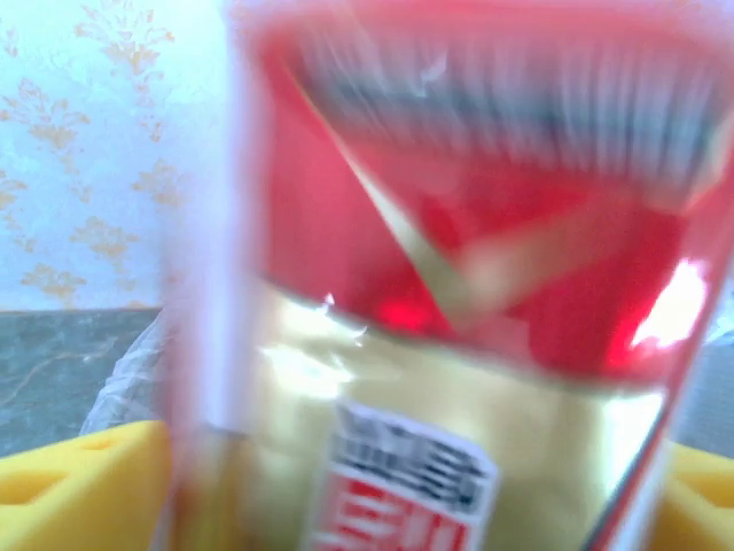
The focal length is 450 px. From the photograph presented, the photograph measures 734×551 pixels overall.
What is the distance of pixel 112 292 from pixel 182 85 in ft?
0.849

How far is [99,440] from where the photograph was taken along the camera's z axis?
8.1 cm

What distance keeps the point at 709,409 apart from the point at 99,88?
63.1 centimetres

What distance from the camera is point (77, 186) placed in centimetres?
36.5

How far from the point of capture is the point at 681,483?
6.7cm

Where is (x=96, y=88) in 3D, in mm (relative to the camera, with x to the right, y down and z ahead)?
(-180, -128, 304)

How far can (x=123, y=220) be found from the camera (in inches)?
15.66

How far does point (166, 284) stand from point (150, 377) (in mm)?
95

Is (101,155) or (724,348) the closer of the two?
(101,155)

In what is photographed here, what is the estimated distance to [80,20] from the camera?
27.1cm

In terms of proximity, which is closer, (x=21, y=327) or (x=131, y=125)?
(x=131, y=125)

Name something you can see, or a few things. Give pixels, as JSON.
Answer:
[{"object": "plastic bottle", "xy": [460, 286]}]

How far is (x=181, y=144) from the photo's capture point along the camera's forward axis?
0.343m

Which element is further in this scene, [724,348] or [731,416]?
[724,348]

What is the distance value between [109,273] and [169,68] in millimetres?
237

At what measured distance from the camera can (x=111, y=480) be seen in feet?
0.243

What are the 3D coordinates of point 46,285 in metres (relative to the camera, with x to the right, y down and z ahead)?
(-0.320, 0.009, 0.453)

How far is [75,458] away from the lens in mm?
73
